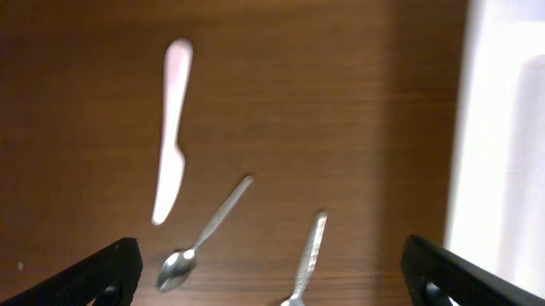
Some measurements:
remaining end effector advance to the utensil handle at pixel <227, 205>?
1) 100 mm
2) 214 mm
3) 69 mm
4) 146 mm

4

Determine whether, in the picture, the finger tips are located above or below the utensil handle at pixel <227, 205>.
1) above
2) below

2

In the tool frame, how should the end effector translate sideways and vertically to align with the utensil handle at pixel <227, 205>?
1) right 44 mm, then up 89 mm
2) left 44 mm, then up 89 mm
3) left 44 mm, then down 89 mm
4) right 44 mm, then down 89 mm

3

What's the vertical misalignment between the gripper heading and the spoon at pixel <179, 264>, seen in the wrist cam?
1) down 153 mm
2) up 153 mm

1

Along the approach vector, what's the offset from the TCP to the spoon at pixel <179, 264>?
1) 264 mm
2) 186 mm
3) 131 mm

3

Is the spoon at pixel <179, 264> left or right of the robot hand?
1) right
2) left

2

